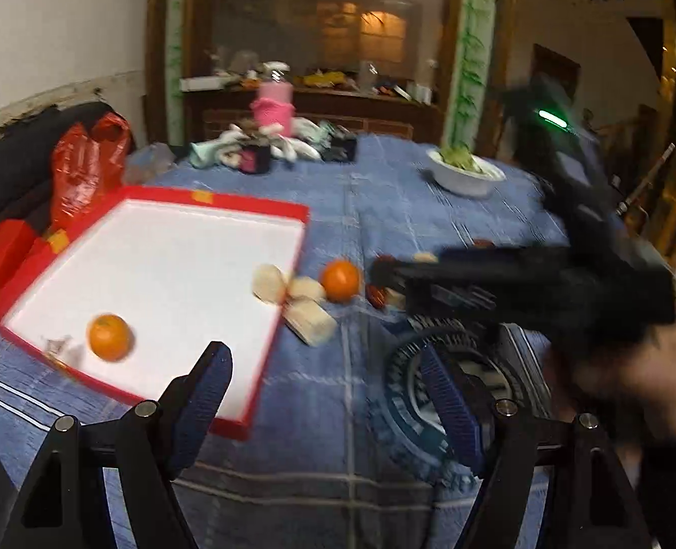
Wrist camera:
- Find a blue tablecloth and give the pixel.
- (382, 193)
